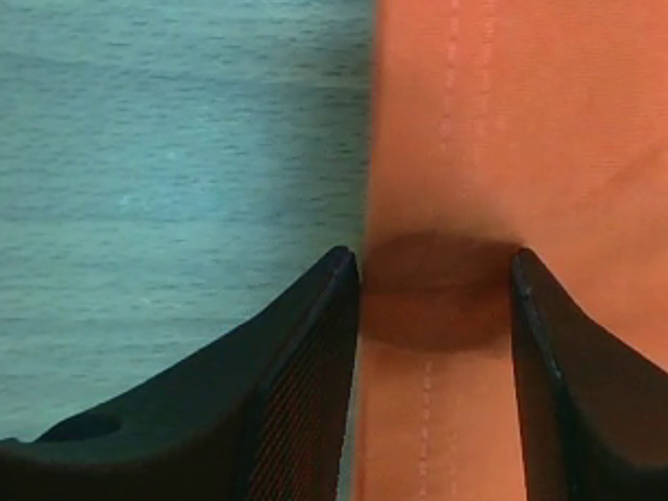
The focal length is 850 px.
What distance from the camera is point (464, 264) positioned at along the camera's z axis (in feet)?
0.51

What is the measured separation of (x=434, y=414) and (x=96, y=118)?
3.29 inches

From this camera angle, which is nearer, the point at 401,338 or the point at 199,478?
the point at 199,478

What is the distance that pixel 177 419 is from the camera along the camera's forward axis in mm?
81

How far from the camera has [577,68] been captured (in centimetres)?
14.1

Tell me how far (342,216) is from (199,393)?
72 millimetres

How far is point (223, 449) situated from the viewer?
0.240ft

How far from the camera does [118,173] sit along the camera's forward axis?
0.514 feet

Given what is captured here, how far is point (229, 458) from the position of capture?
74mm

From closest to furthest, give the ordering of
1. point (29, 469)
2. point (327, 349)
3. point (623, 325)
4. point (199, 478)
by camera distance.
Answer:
point (29, 469), point (199, 478), point (327, 349), point (623, 325)

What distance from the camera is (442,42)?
141mm

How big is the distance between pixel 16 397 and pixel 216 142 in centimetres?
6.6

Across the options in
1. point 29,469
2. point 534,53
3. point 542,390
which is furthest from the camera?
point 534,53

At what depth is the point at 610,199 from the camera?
0.489 ft

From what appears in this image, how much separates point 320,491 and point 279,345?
0.02 m

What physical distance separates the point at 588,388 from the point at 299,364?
0.03 m

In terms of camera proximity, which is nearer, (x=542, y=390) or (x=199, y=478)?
(x=199, y=478)

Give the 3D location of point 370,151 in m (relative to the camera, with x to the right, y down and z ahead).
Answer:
(0.007, -0.017, 0.149)

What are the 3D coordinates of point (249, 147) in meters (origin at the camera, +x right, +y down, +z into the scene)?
(-0.015, -0.018, 0.153)

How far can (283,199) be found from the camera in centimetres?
15.7

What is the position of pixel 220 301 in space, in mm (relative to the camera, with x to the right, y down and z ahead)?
(-21, 9, 166)

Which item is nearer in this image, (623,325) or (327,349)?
(327,349)
